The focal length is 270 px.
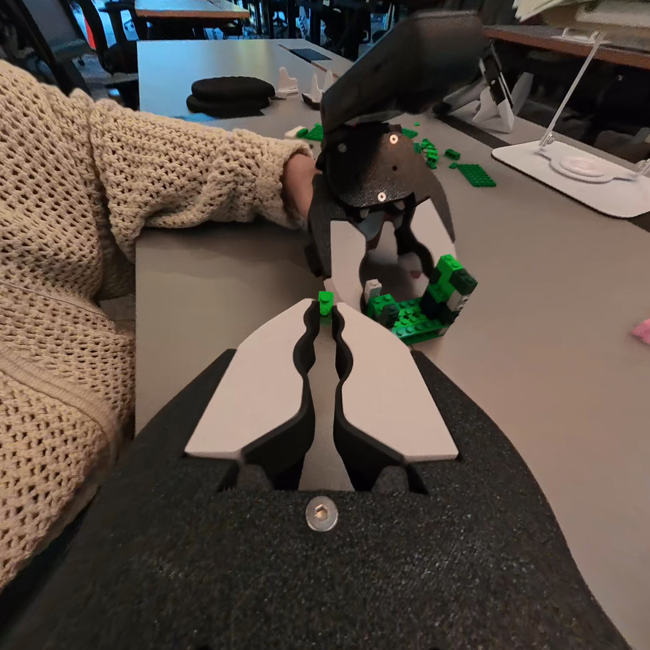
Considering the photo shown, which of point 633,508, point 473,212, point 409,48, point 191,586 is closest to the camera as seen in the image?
point 191,586

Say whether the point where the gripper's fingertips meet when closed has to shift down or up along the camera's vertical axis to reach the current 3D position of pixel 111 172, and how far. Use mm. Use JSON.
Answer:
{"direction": "up", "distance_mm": 139}

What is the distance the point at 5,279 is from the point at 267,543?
0.994 feet

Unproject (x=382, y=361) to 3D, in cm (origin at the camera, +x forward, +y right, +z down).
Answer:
(9.0, 1.9, 1.2)

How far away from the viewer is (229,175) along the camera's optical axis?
0.26 meters

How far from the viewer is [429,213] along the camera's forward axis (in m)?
0.21

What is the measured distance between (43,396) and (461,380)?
0.32 metres

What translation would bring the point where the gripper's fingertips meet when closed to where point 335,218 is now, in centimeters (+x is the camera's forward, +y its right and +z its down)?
(5.2, 0.8, -6.7)

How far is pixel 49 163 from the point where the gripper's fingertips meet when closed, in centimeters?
30.2

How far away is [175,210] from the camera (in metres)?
0.29

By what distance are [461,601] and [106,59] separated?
3428 mm

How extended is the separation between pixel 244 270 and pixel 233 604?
0.25 m

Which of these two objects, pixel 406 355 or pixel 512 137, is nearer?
pixel 406 355

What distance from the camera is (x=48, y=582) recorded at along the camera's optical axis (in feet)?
0.72

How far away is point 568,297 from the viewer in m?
0.26

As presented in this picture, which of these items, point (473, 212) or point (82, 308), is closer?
point (82, 308)

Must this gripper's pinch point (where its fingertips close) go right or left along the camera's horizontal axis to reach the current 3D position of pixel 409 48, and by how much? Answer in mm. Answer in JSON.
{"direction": "right", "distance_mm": 35}

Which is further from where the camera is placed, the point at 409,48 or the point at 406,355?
the point at 409,48

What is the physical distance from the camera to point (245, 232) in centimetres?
30.1

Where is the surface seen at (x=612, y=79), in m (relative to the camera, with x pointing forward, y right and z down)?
(1.201, 1.265, -1.080)

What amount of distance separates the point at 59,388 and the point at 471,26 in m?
0.34

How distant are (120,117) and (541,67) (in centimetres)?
227.7

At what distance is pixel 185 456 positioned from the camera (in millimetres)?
62

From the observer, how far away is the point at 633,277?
0.28m

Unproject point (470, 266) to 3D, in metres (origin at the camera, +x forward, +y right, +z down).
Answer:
(0.280, 0.149, -0.060)

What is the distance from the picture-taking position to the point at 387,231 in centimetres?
31.2

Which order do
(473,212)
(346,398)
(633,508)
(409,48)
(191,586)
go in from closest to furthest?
(191,586) → (346,398) → (409,48) → (633,508) → (473,212)
